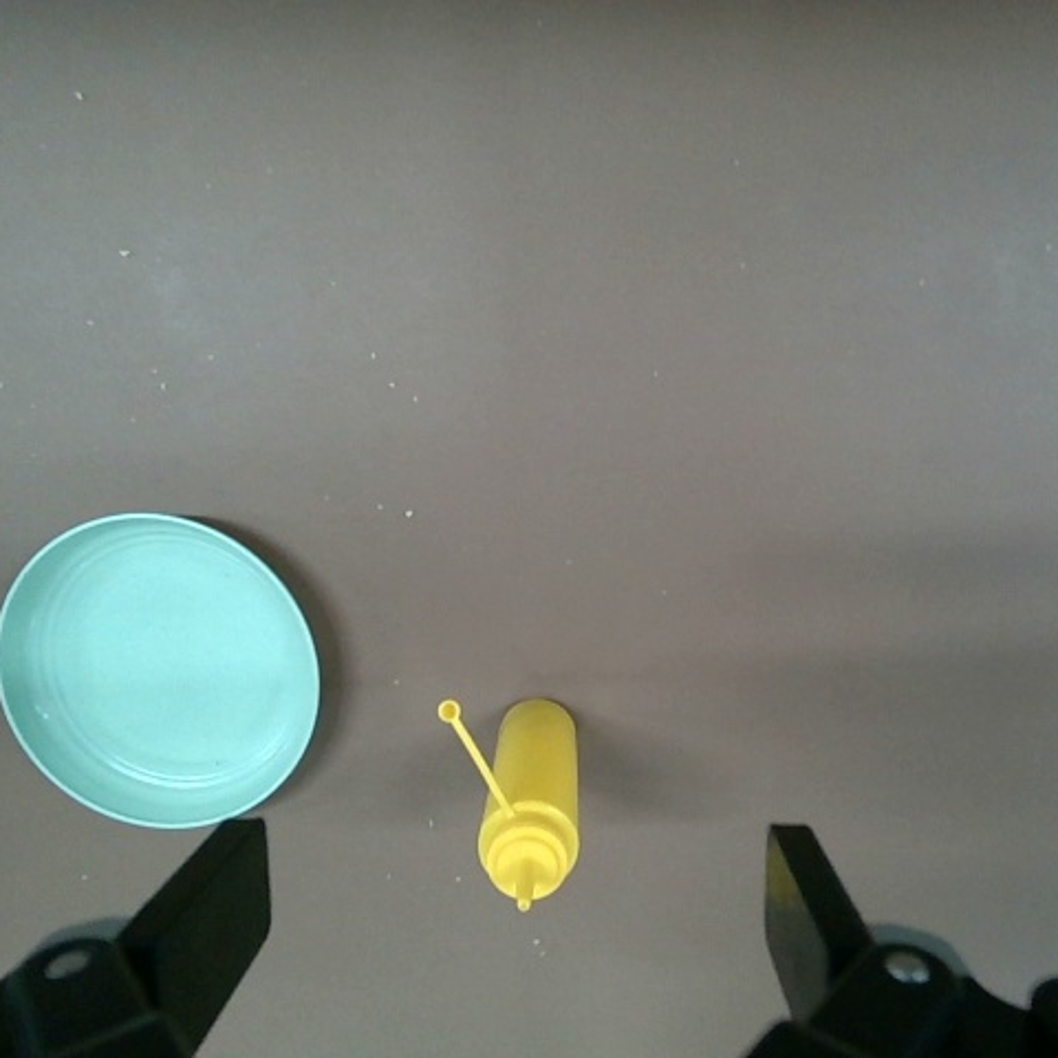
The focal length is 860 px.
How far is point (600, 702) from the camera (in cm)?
53.2
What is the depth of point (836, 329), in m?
0.492
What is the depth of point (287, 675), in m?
0.526
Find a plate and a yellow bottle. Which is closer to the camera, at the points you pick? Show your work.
Plate: at (153, 651), depth ≈ 53.0 cm
Yellow bottle: at (530, 810), depth ≈ 39.7 cm
Compare the depths: 39.7 < 53.0
Closer to the camera: yellow bottle
